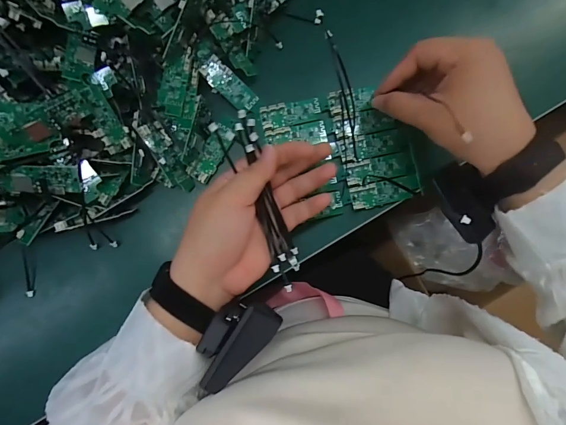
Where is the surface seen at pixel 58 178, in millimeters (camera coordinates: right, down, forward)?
(-189, -28, 292)

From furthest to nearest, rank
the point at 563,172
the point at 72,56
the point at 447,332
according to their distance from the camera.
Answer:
the point at 447,332
the point at 72,56
the point at 563,172

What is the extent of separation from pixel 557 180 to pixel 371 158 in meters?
0.151

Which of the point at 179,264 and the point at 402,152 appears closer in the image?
the point at 179,264

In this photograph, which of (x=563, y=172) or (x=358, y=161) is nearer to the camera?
(x=563, y=172)

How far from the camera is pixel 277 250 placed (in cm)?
29.5

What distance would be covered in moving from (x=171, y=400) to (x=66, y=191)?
19.2 cm

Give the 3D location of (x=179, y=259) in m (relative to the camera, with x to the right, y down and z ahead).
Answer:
(-0.078, 0.036, 0.263)

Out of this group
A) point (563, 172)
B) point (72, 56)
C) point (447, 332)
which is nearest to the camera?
point (563, 172)

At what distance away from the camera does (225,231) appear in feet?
0.835

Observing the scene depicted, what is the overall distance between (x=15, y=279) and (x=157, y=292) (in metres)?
0.171

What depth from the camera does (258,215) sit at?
0.292 m

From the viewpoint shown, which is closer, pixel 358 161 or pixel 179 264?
pixel 179 264

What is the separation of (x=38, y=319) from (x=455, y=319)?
0.420 m

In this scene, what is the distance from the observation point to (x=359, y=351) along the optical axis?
26.4 centimetres

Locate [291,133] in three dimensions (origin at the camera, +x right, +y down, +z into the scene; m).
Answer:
(0.008, -0.079, 0.346)

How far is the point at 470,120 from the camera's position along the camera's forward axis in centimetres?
26.2

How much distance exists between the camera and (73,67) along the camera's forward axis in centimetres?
29.8

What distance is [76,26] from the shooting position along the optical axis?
30.4 cm

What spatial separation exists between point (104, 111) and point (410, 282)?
2.071 ft

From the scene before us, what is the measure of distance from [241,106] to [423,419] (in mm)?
295

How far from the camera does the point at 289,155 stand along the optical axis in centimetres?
28.5

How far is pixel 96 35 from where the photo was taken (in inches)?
12.43
